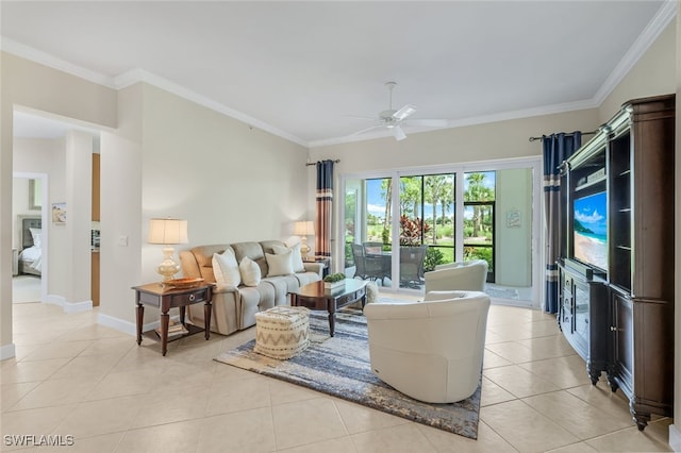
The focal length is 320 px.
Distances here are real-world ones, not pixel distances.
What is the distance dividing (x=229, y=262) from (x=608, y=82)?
196 inches

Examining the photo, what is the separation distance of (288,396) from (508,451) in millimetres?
1469

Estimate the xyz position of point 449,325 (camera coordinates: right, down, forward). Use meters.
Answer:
(0.73, 0.66, 2.13)

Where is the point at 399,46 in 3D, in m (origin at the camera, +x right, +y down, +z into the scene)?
(0.56, -1.71, 3.02)

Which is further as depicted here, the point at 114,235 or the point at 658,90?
the point at 114,235

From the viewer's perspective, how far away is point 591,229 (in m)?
3.01

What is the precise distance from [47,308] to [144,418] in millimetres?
4131

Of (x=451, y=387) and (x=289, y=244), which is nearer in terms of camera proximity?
(x=451, y=387)

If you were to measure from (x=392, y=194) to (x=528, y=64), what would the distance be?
3.01 metres

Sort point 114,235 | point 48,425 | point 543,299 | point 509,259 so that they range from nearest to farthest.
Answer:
point 48,425 → point 114,235 → point 543,299 → point 509,259

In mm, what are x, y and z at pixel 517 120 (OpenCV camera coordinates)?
(2693, -1610, 4848)

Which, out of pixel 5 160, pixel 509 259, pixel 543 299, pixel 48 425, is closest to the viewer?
pixel 48 425

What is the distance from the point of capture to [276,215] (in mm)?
5797

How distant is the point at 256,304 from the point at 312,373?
148cm

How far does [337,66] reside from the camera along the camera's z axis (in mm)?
3406

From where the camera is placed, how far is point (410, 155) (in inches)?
224

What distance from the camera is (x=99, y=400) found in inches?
92.0

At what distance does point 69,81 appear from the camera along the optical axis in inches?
134

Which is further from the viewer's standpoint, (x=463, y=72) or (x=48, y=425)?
(x=463, y=72)

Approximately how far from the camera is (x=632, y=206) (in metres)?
2.05

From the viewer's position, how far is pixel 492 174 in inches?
208

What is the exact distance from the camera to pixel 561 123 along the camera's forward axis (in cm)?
458

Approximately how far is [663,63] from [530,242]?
301 centimetres
